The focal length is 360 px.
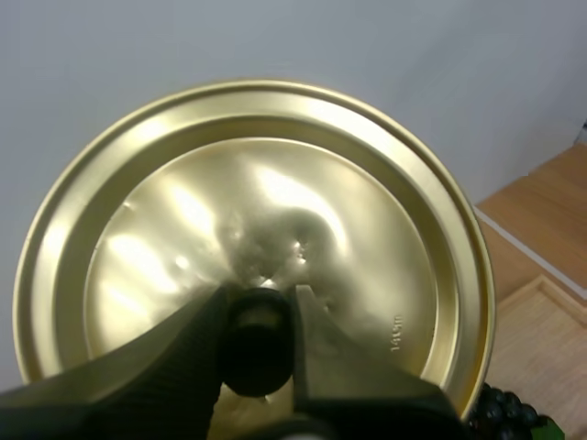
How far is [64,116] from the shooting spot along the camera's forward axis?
205 mm

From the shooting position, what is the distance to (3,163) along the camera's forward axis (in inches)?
8.01

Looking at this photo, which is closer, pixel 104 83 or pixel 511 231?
pixel 104 83

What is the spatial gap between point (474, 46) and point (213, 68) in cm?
27.2

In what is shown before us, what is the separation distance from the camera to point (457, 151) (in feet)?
1.54

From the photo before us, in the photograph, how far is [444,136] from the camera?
1.407 ft

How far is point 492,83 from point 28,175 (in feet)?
1.50

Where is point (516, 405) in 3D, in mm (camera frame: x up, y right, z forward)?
(-200, 232, 378)

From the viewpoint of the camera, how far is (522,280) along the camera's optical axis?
20.34 inches

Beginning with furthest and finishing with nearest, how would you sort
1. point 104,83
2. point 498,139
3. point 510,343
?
point 498,139
point 510,343
point 104,83

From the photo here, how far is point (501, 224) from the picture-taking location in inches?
22.94

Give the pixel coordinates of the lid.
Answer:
(267, 230)

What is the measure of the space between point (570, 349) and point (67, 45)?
23.08 inches

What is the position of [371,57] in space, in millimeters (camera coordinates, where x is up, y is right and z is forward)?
(135, 60, 296)

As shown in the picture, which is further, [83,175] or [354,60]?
[354,60]

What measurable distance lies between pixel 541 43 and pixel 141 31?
43.4 centimetres

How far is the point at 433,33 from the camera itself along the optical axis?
1.031 ft

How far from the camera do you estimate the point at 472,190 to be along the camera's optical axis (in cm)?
57.4
